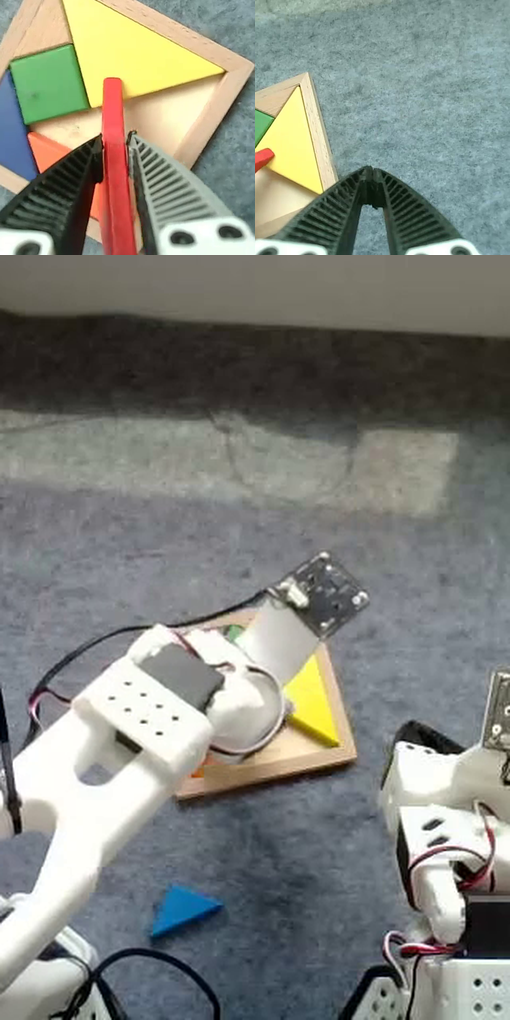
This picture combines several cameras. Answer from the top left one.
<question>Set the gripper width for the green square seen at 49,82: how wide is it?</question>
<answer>3.6 cm</answer>
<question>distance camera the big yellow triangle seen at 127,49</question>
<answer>14.8 cm</answer>
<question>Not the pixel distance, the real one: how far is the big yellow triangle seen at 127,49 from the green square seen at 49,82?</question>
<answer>4.4 cm</answer>
